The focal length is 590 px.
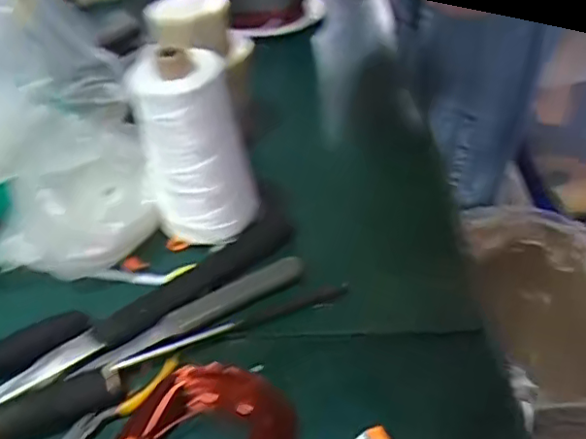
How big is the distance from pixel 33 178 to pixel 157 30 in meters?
0.188

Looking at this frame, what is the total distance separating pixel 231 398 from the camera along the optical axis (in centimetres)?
39.0

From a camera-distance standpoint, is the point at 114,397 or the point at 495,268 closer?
the point at 114,397

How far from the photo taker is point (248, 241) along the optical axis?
542mm

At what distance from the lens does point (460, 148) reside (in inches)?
40.65

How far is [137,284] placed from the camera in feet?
1.654

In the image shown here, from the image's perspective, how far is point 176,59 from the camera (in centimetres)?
46.2

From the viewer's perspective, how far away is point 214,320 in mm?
465

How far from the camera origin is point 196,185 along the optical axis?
0.501m

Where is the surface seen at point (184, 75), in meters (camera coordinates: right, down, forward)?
(-0.087, -0.116, 0.470)

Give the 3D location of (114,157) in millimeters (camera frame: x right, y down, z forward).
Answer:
(-175, -60, 574)

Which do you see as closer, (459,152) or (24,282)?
(24,282)

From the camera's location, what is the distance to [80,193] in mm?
583

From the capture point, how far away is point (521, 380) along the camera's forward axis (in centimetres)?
101.9

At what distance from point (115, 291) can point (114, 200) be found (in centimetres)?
10.1

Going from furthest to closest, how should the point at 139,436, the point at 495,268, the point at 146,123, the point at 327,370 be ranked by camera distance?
the point at 495,268 → the point at 146,123 → the point at 327,370 → the point at 139,436

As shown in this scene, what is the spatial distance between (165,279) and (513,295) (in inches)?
27.63

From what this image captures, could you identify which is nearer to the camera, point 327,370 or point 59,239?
point 327,370

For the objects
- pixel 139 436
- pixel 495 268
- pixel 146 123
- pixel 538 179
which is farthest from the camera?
pixel 538 179

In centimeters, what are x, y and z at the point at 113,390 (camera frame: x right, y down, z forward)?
(-12.5, 11.9, 40.8)

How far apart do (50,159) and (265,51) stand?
1.337 ft

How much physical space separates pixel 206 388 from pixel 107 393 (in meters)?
0.074

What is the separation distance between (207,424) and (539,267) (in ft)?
2.499
